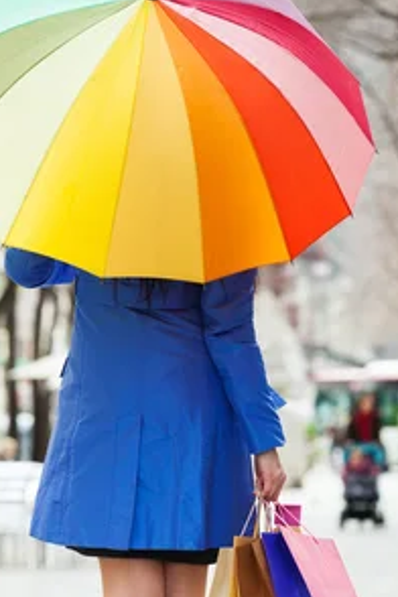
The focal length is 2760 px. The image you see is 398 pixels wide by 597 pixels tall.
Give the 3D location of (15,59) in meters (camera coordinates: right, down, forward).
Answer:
(-0.45, -0.59, 6.82)

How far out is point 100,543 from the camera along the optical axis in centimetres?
673

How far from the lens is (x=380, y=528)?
3677 centimetres

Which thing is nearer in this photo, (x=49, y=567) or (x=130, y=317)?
(x=130, y=317)

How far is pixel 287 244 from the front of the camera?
6.76 metres

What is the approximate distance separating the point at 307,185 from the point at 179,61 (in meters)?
0.50

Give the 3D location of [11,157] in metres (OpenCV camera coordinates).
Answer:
(-0.46, -0.34, 6.76)

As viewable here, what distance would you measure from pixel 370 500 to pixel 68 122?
29620 millimetres

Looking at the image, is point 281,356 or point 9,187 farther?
point 281,356

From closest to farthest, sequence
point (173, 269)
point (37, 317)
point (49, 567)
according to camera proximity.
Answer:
point (173, 269)
point (49, 567)
point (37, 317)

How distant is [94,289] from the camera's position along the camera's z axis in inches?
270

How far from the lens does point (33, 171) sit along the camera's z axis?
6691 mm

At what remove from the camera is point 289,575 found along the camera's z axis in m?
6.68

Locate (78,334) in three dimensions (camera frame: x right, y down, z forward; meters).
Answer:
(-0.30, 0.09, 6.94)

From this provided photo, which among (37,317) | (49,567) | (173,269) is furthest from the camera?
(37,317)

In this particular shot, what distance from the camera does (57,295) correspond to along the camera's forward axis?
2328 inches

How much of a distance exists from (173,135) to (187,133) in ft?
0.12

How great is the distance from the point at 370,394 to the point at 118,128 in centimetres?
3105

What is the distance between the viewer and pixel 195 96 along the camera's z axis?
6747mm

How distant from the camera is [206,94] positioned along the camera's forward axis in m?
6.76

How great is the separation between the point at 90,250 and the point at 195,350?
0.44m

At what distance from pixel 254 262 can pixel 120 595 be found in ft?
2.93
